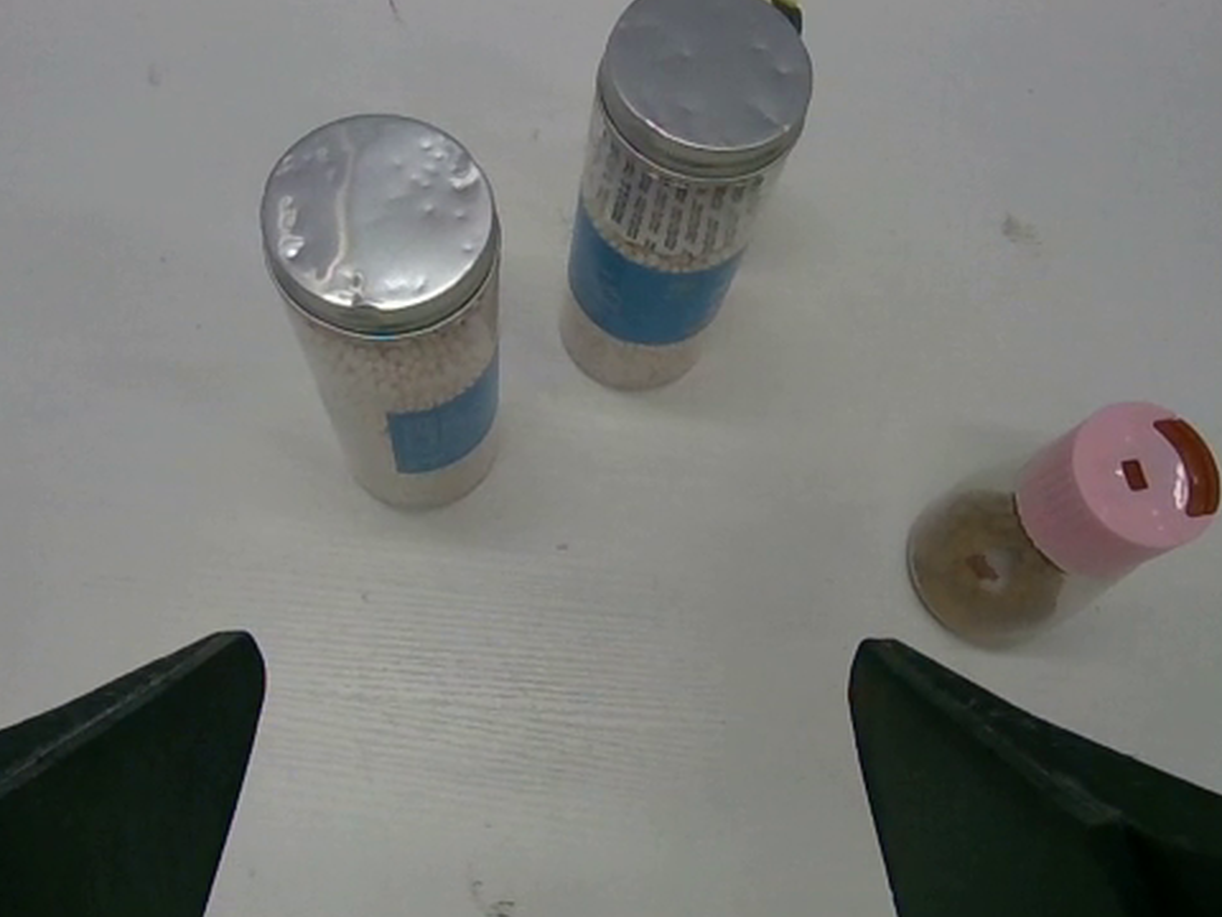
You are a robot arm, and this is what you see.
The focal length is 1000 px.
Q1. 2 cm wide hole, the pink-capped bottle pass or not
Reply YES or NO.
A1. NO

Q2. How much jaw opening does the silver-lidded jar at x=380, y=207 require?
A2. Best guess: 5.4 cm.

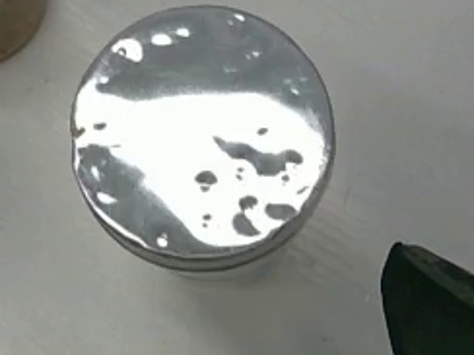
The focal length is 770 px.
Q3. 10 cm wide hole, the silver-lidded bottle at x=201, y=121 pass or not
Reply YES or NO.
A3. YES

